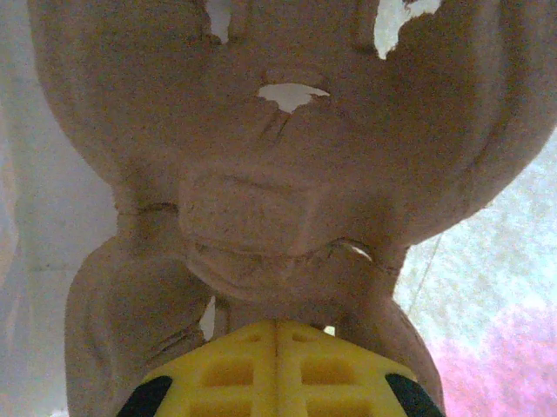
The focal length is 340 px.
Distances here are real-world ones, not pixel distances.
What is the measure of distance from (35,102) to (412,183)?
4.33 inches

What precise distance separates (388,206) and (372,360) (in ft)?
0.10

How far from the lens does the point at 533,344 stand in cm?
19.5

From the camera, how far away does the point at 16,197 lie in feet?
0.37

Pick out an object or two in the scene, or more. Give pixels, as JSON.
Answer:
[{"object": "brown moulded-pulp carrier", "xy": [261, 130]}]

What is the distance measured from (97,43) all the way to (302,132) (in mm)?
45

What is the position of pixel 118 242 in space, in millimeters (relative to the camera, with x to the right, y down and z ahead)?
(-38, 8, 83)

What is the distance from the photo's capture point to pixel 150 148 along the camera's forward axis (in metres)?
0.07

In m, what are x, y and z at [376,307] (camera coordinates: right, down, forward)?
(0.024, 0.023, 0.080)

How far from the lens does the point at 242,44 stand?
0.272 ft

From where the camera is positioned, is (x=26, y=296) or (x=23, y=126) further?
(x=26, y=296)

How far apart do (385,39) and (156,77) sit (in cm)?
8.2

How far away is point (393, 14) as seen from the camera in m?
0.11

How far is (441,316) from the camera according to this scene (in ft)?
0.56

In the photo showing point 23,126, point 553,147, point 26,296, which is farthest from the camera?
point 553,147

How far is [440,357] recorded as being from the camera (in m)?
0.18

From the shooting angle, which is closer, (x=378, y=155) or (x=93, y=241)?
(x=378, y=155)

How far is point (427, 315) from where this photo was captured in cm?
16.9
